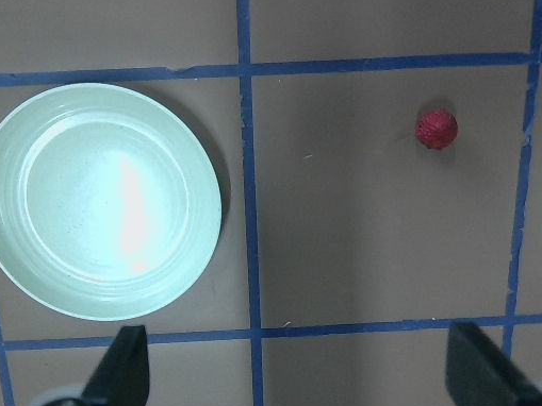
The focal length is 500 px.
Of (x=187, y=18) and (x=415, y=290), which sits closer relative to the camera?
(x=187, y=18)

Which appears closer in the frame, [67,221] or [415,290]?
[67,221]

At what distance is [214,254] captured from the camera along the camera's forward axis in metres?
0.448

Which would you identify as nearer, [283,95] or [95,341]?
[283,95]

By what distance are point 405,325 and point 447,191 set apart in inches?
5.27

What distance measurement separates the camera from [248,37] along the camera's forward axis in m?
0.406

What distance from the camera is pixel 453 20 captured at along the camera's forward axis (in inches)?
16.12

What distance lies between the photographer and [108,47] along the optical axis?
1.320ft

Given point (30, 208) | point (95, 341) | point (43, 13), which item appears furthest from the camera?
point (95, 341)

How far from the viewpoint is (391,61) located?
0.415 meters

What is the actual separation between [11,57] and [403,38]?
1.045ft

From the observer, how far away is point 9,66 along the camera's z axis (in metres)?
0.402

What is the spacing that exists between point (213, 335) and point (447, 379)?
0.347 meters

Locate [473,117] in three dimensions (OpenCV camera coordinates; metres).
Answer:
(0.172, -0.073, 0.430)

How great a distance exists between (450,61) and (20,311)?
43.9 centimetres

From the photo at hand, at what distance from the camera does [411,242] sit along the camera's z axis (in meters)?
0.455

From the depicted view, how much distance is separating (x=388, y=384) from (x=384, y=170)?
0.703ft

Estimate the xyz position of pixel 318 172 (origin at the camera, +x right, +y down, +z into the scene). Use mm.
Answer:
(42, -26, 435)

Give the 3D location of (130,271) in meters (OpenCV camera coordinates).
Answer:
(-0.125, 0.061, 0.440)

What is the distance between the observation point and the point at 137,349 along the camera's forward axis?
0.431 ft

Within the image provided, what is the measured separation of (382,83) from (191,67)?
0.159 m

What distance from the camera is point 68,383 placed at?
18.60 inches

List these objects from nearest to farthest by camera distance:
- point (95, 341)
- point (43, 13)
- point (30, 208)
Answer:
point (43, 13), point (30, 208), point (95, 341)
